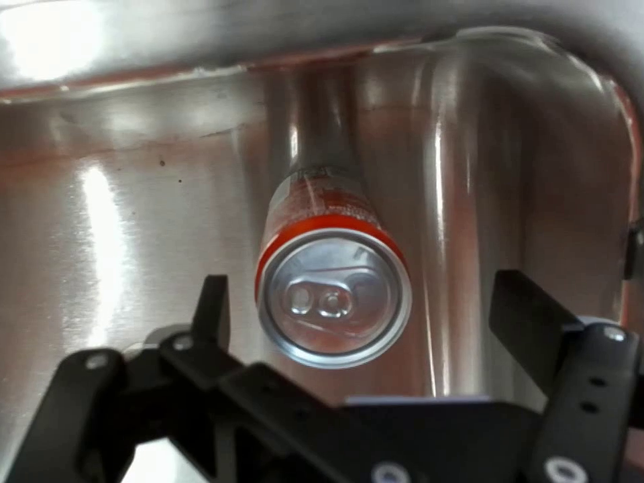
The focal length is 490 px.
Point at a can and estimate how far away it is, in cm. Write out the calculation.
Pixel: (333, 290)
Endpoints: (257, 267), (405, 267)
Size in pixels = 405 - 257 = 148 px
Actual size ≈ 4.9 cm
Depth = focal length · actual size / size in pixels = 490 · 4.9 / 148 = 16.2 cm
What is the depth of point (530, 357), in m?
0.138
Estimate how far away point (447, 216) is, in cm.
24.7
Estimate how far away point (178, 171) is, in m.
0.260
